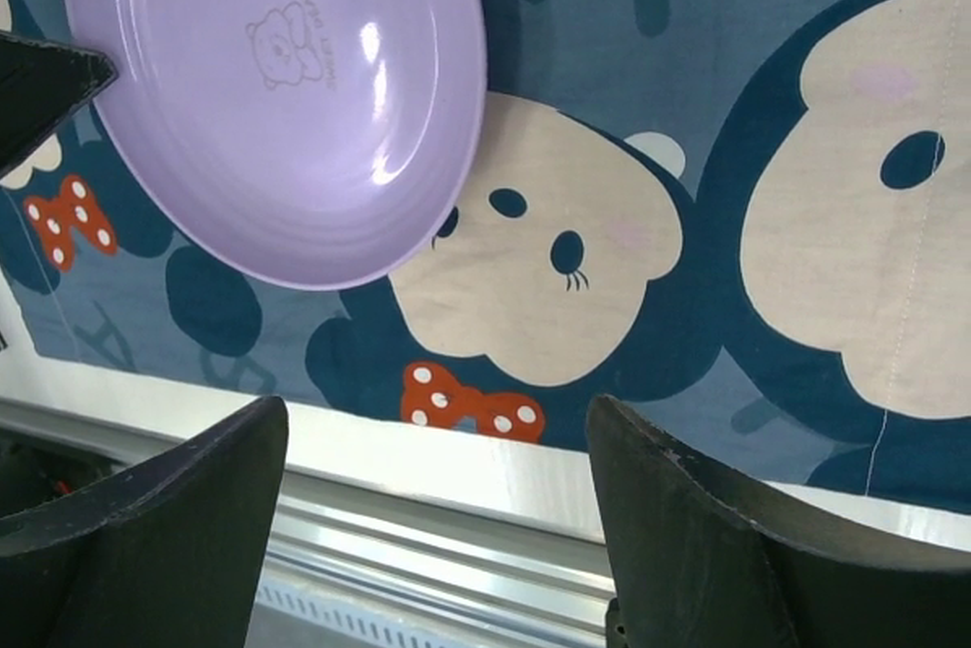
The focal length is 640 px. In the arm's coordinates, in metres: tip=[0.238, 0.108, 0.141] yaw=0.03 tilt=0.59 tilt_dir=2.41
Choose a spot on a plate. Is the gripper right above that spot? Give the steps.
Plate: pixel (275, 85)
Going straight down, the gripper lands at: (578, 234)
Offset right in the picture: about -0.139 m
Offset up in the picture: about 0.048 m
Picture right, in the arm's axes = (cos(yaw), sin(yaw)) = (cos(0.03), sin(0.03)) = (1.000, 0.030)
Picture up, in the arm's axes = (-sin(yaw), cos(yaw)) = (-0.030, 1.000)
Move = offset right * picture right + offset up * picture up = -0.139 * (1.000, 0.030) + 0.048 * (-0.030, 1.000) = (-0.140, 0.044) m
Target = tip + move = (0.238, 0.108) + (-0.140, 0.044) = (0.098, 0.152) m
Length of the move = sqrt((-0.140)^2 + 0.044^2) = 0.147 m
Lined up (within 0.02 m)? 0.147 >= 0.02, so no
